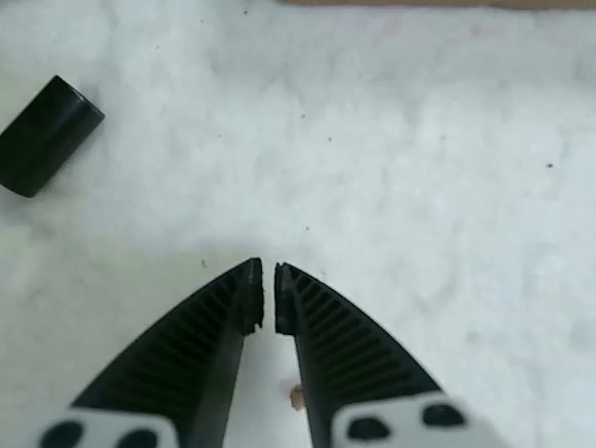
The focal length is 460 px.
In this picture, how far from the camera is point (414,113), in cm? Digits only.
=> 13.9
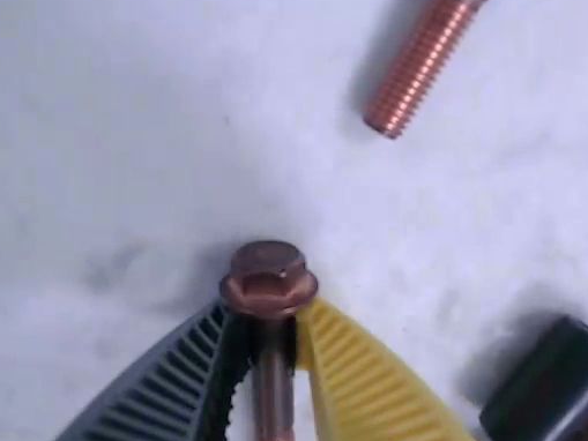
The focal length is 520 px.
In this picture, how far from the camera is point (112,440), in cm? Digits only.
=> 8.3
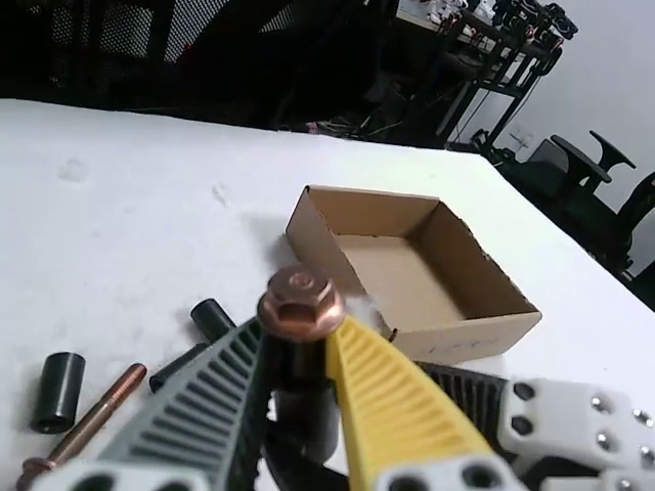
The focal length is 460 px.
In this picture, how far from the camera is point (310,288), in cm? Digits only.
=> 10.7
